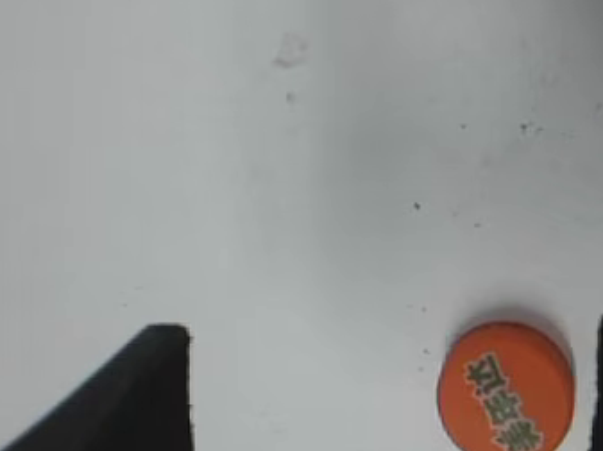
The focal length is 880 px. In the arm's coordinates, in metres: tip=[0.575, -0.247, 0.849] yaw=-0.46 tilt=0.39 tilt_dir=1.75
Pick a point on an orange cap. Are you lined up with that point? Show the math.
Orange cap: at (509, 380)
Where the gripper would land: (460, 288)
Error right in the image ≈ 0.012 m
Error up in the image ≈ -0.015 m
Image right, in the arm's axes = (cos(yaw), sin(yaw)) = (cos(-0.46), sin(-0.46)) = (0.896, -0.444)
Image up, in the arm's axes = (-sin(yaw), cos(yaw)) = (0.444, 0.896)
Move = error right × image right + error up × image up = 0.012 × (0.896, -0.444) + (-0.015) × (0.444, 0.896) = (0.004, -0.019) m
New position = tip + move = (0.575, -0.247) + (0.004, -0.019) = (0.579, -0.266) m
Length of the move = √(0.004² + (-0.019)²) = 0.019 m
Lined up (within 0.02 m)? 0.019 < 0.02, so yes
